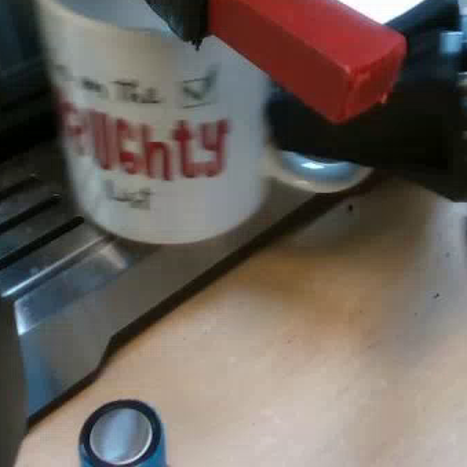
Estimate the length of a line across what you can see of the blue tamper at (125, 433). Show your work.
Actual size ≈ 2.4 cm
Edges: (80, 433), (163, 433)
Size in pixels = 163 - 80 = 83 px
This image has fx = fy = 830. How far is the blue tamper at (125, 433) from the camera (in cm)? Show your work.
Distance from the camera = focal length · actual size / size in pixels = 830 · 2.4 / 83 = 24.0 cm
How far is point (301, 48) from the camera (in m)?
0.18
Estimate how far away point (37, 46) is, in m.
0.40
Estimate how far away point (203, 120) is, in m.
0.28
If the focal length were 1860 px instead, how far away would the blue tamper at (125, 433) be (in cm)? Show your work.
Distance from the camera = focal length · actual size / size in pixels = 1860 · 2.4 / 83 = 53.8 cm
